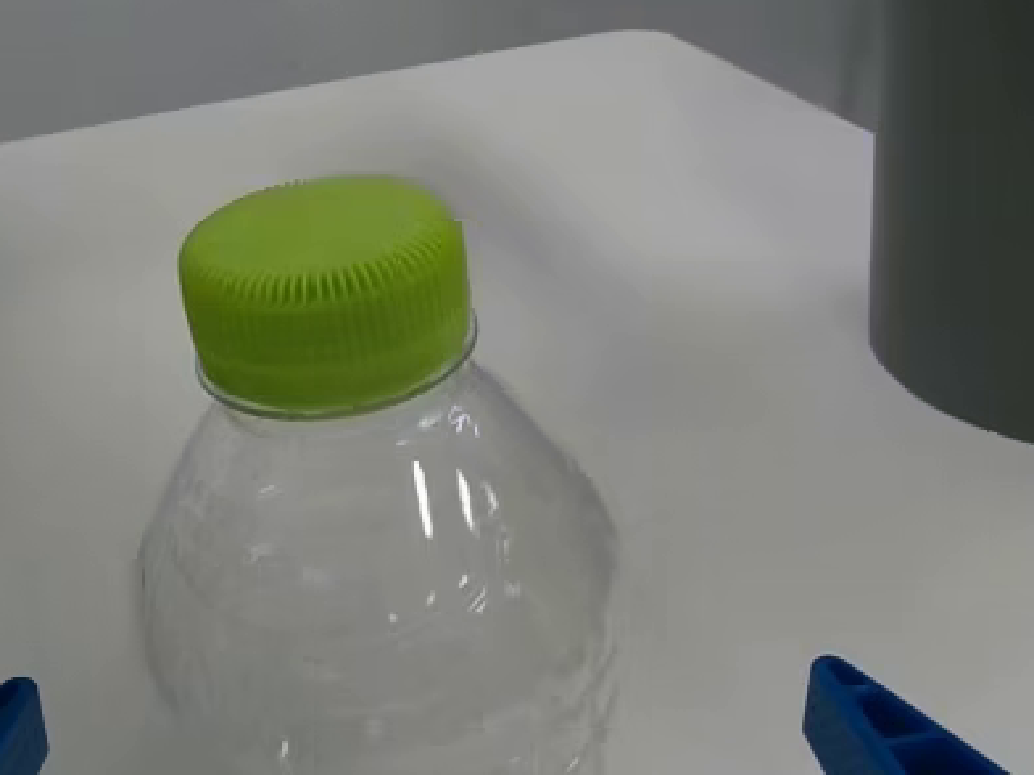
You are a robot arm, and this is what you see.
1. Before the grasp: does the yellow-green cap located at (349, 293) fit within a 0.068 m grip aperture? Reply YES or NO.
YES
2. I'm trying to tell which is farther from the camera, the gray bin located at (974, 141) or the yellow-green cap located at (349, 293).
The gray bin
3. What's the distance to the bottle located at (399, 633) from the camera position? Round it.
Around 0.11 m
